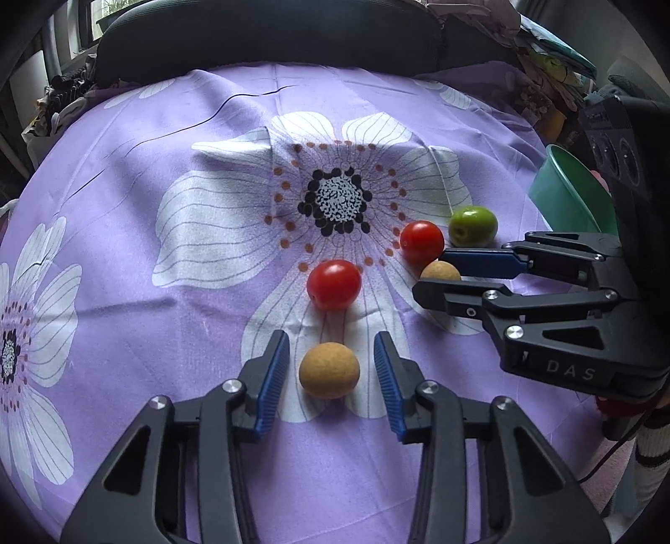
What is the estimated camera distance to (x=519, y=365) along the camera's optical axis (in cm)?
7.2

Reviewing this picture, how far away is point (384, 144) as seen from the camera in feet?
0.570

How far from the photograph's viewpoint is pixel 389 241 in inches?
6.43

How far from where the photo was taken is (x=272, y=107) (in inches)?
8.59

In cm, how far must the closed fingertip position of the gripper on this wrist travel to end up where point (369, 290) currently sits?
3.6

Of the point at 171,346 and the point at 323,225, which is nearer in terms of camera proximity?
the point at 171,346

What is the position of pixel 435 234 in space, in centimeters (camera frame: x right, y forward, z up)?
(6.1, 14.9, 2.4)

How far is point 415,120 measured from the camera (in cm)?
26.8

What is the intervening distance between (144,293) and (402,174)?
0.180 meters

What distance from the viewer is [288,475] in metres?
0.079

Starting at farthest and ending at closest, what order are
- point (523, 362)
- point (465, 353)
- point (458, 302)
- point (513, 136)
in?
point (513, 136), point (465, 353), point (458, 302), point (523, 362)

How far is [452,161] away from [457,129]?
0.468 ft

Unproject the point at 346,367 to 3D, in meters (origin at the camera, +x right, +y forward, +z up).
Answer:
(0.004, 0.104, -0.040)

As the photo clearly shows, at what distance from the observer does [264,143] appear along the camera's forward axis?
0.506ft

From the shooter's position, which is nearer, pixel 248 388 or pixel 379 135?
pixel 248 388

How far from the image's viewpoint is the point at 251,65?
1.010ft

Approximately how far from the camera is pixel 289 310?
0.128 meters

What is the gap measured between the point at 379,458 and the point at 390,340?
5.8 cm

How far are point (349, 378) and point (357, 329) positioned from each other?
34 millimetres

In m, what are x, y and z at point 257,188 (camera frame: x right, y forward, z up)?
(-0.048, 0.146, 0.052)

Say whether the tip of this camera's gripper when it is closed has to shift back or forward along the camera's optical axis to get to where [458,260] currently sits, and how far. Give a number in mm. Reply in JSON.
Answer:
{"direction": "forward", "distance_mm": 19}

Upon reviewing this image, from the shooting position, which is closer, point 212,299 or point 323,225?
point 212,299

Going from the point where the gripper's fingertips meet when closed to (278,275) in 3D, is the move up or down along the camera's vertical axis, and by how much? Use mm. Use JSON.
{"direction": "up", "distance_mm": 34}

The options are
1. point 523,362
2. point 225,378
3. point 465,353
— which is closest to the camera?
point 523,362

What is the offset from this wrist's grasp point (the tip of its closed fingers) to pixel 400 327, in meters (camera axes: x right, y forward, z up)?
(0.036, 0.007, 0.005)

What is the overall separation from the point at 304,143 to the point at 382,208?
0.228ft

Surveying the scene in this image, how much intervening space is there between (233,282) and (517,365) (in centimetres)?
12.7
